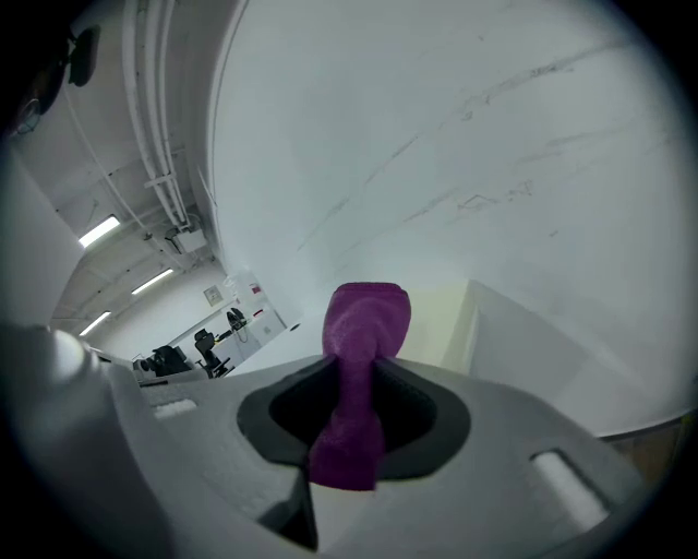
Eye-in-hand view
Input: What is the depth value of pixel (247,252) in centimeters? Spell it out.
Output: one hundred twenty-nine centimetres
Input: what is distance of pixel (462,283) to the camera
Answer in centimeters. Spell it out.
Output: twenty-seven centimetres
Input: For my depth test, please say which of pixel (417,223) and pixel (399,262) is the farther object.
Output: pixel (399,262)
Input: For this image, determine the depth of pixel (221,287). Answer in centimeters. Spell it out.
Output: three hundred eighty-six centimetres
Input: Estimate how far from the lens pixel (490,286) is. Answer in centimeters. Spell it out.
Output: twenty-five centimetres
